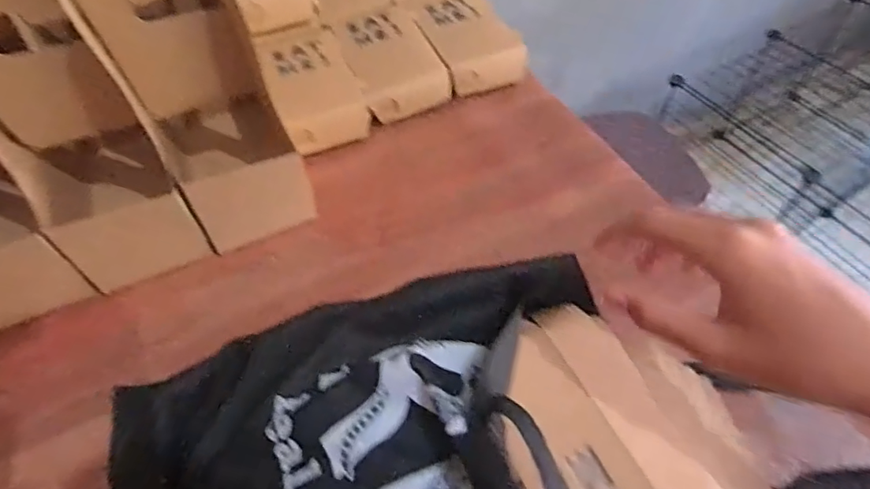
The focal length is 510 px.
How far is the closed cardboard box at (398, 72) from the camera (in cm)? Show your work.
Edge pixels: (370, 12), (420, 113)
Real span ≈ 12.7 cm
Span in the image = √((420 − 370)² + (113 − 12)²) = 113 px
Distance from the camera = focal length × real span / span in the image = 510 × 12.7 / 113 = 57.3 cm
